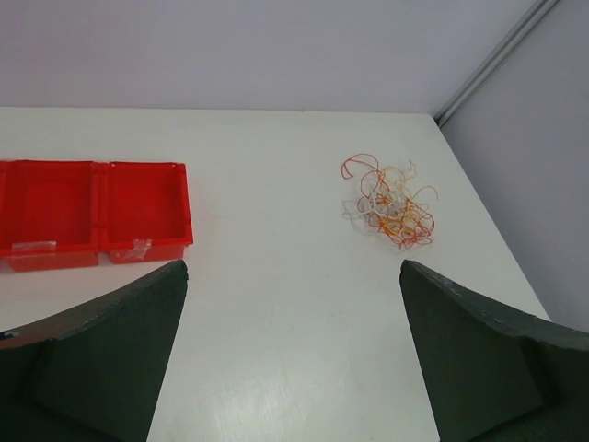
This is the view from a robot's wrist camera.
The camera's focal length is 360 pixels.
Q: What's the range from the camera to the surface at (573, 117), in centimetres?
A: 73.6 centimeters
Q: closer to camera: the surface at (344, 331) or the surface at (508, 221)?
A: the surface at (344, 331)
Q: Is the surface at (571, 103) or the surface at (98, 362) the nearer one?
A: the surface at (98, 362)
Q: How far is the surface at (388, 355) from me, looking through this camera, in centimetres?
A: 61.0 centimeters
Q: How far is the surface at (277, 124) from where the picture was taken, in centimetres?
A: 78.6 centimeters
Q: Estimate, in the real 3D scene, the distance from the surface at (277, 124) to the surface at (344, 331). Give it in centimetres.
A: 45.4 centimeters
